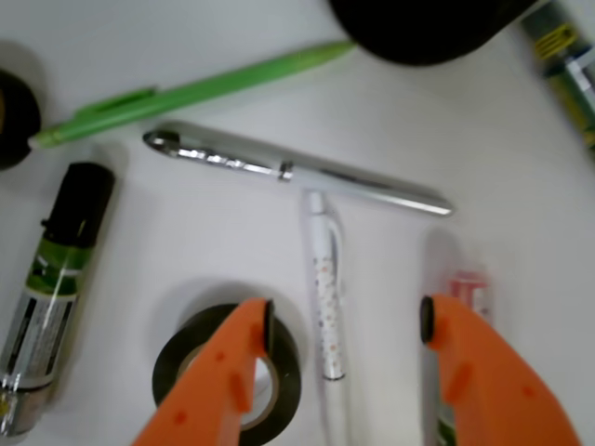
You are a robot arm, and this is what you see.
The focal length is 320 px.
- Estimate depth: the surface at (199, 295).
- 14.8 centimetres
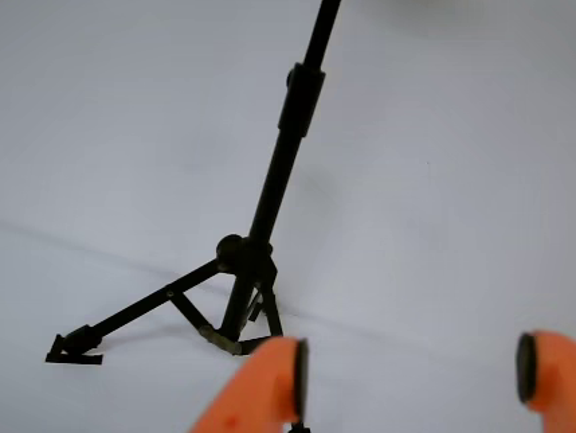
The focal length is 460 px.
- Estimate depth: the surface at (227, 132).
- 40.1 centimetres
